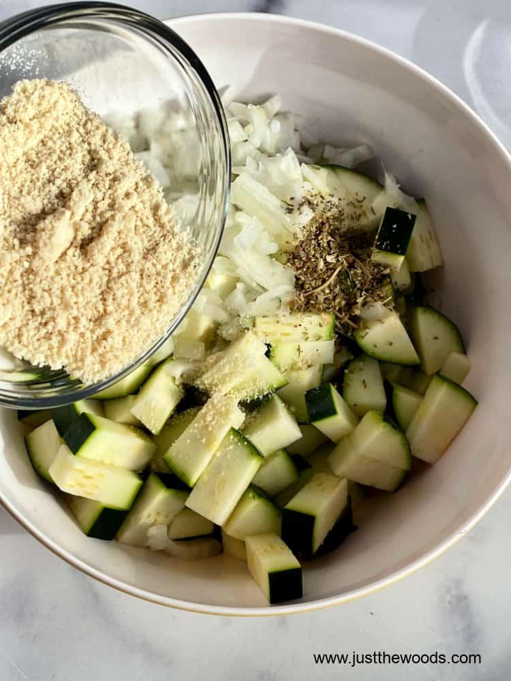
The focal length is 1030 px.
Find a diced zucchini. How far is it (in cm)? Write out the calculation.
Location: (225, 478)
Edge pixels: (204, 517), (246, 439)
Size in pixels = sqrt((246 - 204)**2 + (517 - 439)**2) = 89 px
True size ~ 3.5 cm
Depth = focal length * true size / size in pixels = 1030 * 3.5 / 89 = 40.5 cm
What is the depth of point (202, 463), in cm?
40.5
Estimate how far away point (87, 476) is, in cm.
40.5
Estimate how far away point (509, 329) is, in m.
0.419
